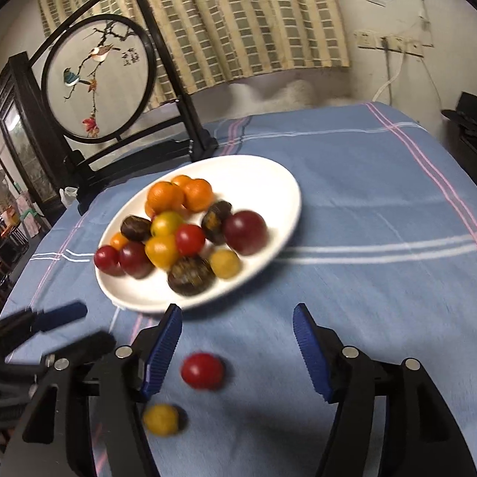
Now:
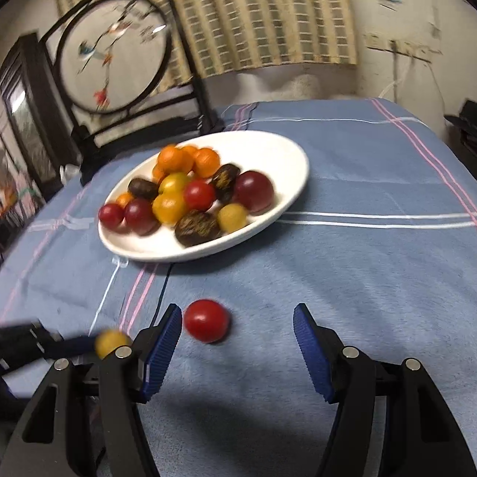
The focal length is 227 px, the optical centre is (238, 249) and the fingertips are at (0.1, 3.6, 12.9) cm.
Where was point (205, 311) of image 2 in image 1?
[201, 363]
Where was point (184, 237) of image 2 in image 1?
[177, 286]
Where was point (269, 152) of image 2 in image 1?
[261, 180]
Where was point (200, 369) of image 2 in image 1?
[198, 414]
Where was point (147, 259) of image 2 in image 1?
[142, 310]
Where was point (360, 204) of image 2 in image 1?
[358, 234]
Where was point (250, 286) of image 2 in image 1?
[244, 335]
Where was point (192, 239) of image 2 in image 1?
[185, 288]
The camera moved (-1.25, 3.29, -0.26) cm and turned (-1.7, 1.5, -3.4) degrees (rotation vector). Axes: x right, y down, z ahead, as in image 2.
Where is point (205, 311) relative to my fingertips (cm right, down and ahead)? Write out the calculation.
In image 1: (201, 363)
Lens distortion: too large to triangulate
Depth by eye ≈ 14.1 cm
Right of the camera ≈ -2.1 cm
Down from the camera ≈ 4.0 cm
Offset = (right, down, depth) - fingertips = (-2.1, 4.0, 14.1) - (0.1, 3.6, 12.9) = (-2.2, 0.4, 1.2) cm
Between the fingers? maybe
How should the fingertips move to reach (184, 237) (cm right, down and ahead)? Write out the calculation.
In image 1: (177, 286)
Lens distortion: small
With the camera's turn undone = (177, 286) rotated by (1.7, -1.5, 3.4) degrees = (169, 276)
Shift in y = 276 - 237 = 39 px
Pixels from centre = 276 - 249 = 27 px
Depth = (focal length · move down - pixels from centre · move ahead) / shift = (227 · 3.29 - 27 · (-0.26)) / 39 = (746.83 - (-7.02)) / 39 = 753.85 / 39 = 19.3 cm
Right of the camera = (x - centre x) · depth / focal length = (184 - 238) · 19.3 / 227 = -4.6 cm
Down from the camera = (y - centre y) · depth / focal length = (237 - 249) · 19.3 / 227 = -1.0 cm
Offset = (right, down, depth) - fingertips = (-4.6, -1.0, 19.3) - (0.1, 3.6, 12.9) = (-4.7, -4.6, 6.4) cm
Between the fingers? no
